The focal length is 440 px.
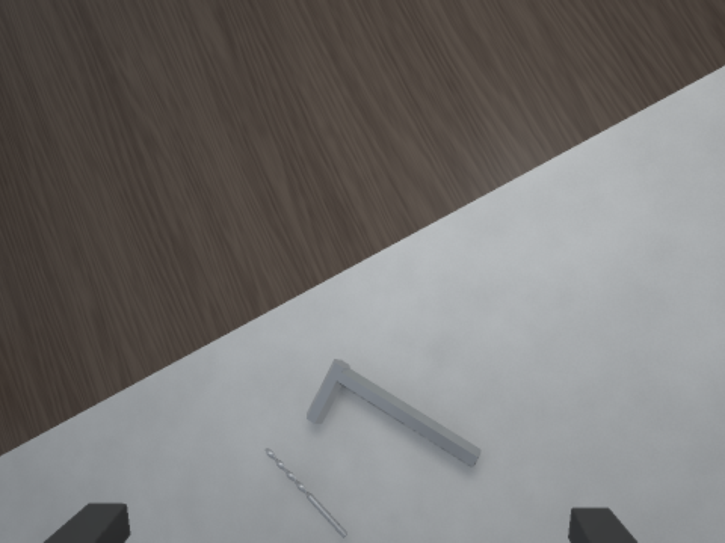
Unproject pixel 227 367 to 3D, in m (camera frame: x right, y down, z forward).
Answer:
(-0.074, 0.053, 0.253)

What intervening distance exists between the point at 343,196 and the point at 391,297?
74.8 centimetres

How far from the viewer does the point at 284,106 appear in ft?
3.292

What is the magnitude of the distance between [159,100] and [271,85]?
0.993 ft

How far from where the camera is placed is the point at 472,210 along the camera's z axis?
0.211 meters

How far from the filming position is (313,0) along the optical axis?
990mm

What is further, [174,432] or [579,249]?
[174,432]

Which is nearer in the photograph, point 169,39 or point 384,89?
point 384,89

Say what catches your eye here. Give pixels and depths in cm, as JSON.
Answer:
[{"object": "hex key", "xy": [390, 408], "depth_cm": 21.2}]

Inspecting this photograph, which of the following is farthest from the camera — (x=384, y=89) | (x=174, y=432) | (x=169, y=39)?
(x=169, y=39)

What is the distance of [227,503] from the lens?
0.819 feet

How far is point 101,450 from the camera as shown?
0.279 metres

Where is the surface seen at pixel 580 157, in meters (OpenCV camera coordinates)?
(0.101, -0.053, 0.196)

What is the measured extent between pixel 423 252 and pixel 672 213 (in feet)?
0.369

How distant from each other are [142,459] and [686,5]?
1038 mm

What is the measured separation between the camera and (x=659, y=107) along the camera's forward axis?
0.608 ft

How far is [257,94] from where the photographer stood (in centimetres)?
102.8

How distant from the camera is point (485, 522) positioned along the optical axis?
0.204m
